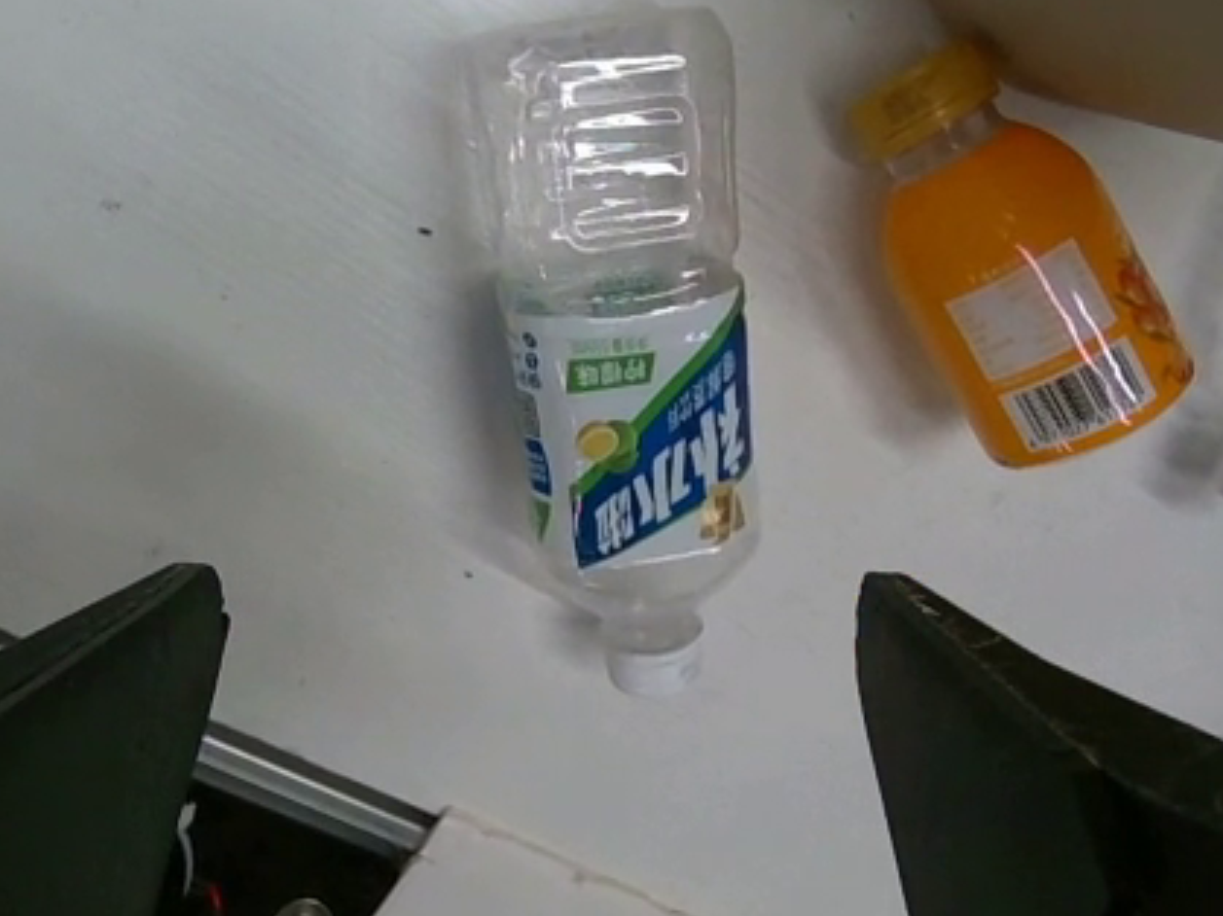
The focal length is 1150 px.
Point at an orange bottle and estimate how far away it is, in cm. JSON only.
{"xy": [1011, 281], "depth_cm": 30.8}
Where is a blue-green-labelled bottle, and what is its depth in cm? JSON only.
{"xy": [611, 383], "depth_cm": 29.3}
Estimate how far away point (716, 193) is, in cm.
28.6
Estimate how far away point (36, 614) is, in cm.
35.3
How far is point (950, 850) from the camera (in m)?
0.112
